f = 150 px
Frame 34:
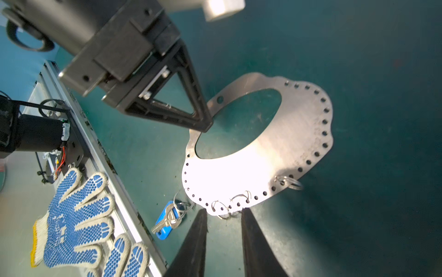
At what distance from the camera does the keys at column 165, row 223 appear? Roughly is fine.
7 inches.

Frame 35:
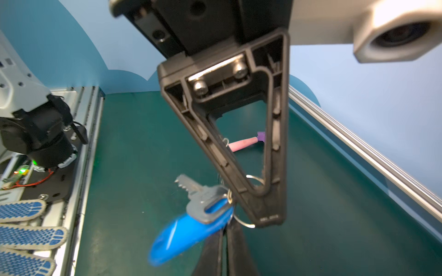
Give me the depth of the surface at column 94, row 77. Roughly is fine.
22 inches.

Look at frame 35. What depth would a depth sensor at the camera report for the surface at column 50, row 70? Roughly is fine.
19 inches.

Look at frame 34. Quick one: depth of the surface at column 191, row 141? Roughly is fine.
8 inches.

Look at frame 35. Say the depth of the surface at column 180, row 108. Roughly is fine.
3 inches.

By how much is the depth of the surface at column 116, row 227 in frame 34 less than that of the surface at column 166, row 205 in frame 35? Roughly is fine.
4 inches.

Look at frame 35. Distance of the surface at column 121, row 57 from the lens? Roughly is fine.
21 inches.

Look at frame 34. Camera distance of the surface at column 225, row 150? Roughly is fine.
7 inches.

